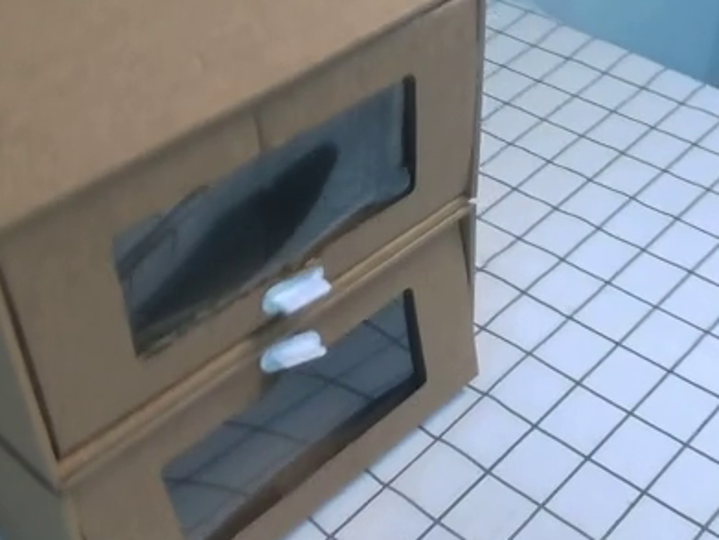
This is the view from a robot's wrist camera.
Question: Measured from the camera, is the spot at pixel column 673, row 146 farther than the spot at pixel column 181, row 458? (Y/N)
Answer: Y.

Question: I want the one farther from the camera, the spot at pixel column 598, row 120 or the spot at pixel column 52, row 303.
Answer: The spot at pixel column 598, row 120.

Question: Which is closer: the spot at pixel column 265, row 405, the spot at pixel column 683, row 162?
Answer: The spot at pixel column 265, row 405.

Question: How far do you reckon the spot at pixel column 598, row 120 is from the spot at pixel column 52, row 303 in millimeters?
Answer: Around 611 mm.

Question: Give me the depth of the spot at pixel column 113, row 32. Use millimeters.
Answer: Around 463 mm.

